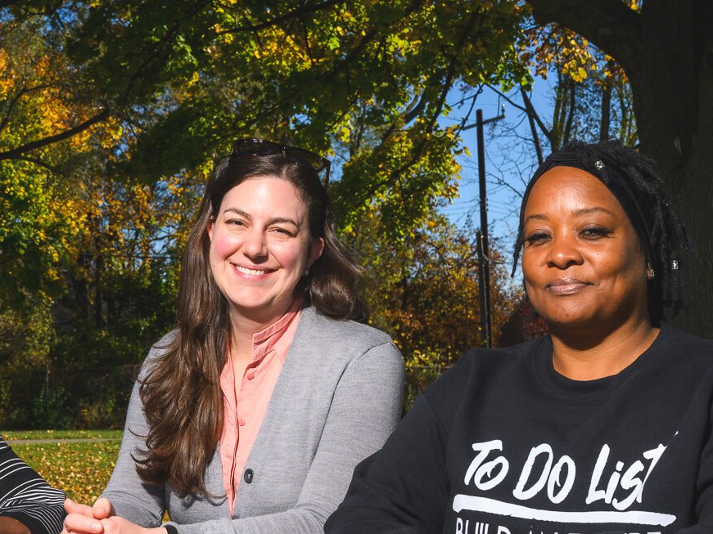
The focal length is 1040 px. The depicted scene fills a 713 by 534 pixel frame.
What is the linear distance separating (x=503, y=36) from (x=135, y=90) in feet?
12.2

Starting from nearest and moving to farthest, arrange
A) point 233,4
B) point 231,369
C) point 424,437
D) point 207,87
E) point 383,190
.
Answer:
1. point 424,437
2. point 231,369
3. point 233,4
4. point 383,190
5. point 207,87

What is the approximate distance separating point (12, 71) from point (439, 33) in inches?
876

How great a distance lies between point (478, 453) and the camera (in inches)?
88.2

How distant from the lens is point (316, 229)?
10.1 feet

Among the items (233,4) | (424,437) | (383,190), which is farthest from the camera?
(383,190)

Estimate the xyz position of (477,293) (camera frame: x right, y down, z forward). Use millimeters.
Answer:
(4169, 949, 36908)

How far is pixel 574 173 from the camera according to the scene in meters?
2.35

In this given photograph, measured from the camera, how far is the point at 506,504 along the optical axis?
84.6 inches

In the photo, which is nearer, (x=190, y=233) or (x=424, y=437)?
(x=424, y=437)

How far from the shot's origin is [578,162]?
2362 millimetres

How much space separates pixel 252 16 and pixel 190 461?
26.4ft

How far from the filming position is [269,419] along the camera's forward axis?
2784 mm

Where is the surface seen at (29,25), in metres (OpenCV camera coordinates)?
(-9.55, -7.07, 29.68)

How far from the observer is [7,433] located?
75.7 ft

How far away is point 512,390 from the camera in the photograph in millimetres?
2324

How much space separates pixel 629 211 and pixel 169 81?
8.80 meters

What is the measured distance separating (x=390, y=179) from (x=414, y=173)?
1.66 ft

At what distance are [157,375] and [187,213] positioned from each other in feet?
102

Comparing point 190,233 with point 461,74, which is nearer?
point 190,233

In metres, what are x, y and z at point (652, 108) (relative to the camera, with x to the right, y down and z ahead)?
(2.01, -1.09, 7.42)

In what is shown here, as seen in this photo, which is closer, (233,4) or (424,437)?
(424,437)

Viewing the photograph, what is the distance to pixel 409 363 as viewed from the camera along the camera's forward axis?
106 feet
